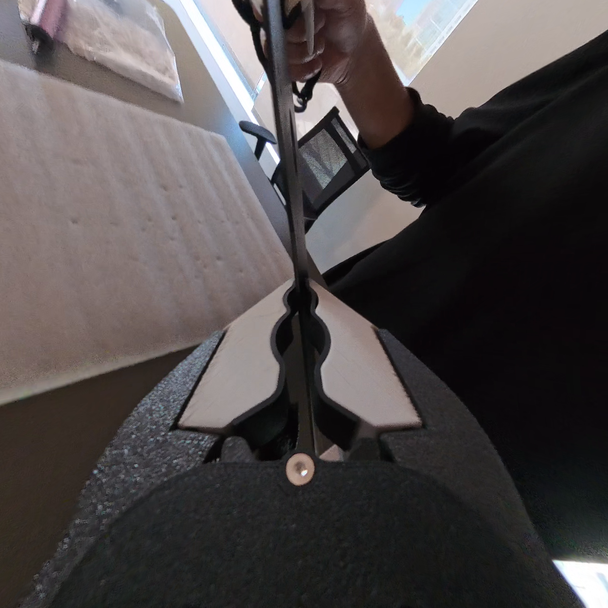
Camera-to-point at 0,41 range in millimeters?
249
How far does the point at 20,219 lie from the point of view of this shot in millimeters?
184
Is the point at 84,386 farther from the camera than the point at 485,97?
nope
